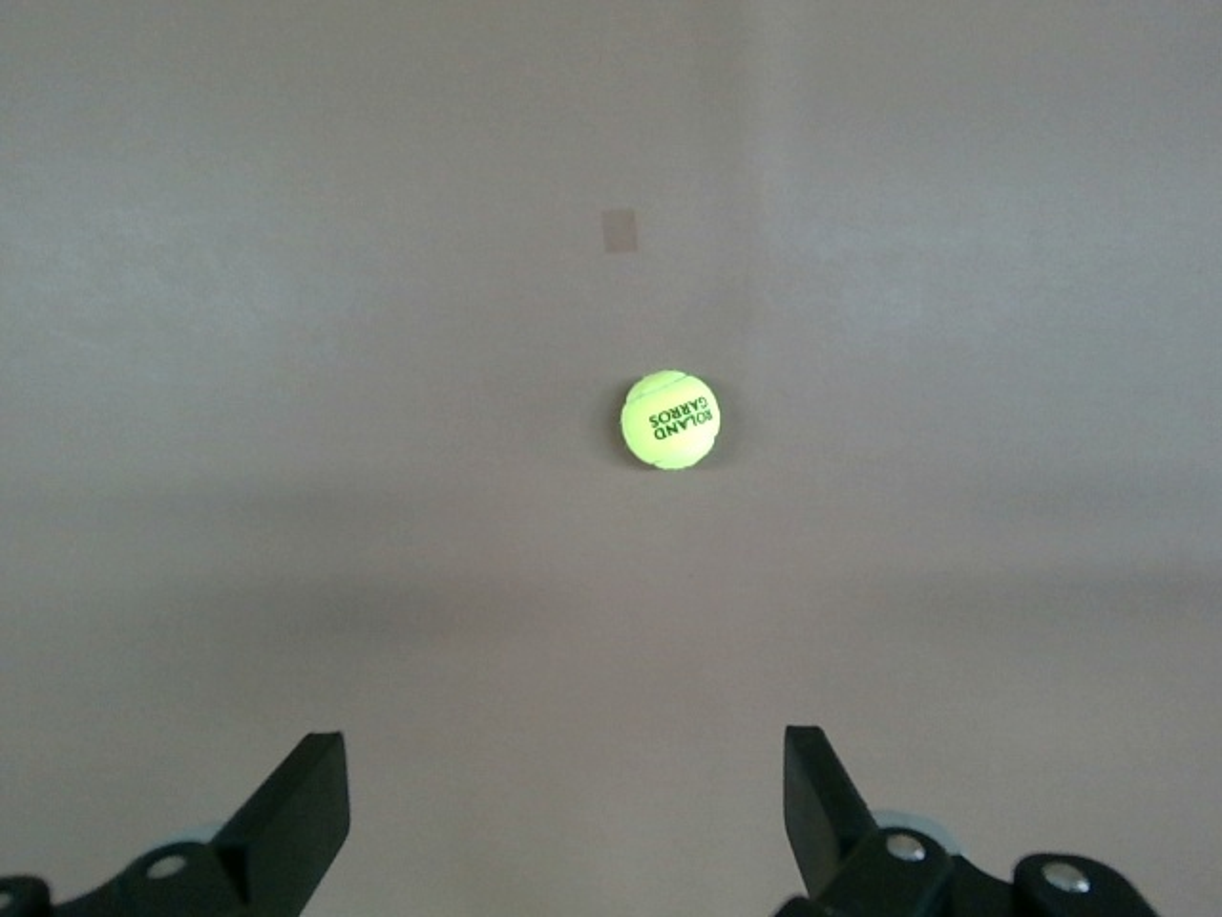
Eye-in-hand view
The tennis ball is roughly 0.066 m across.
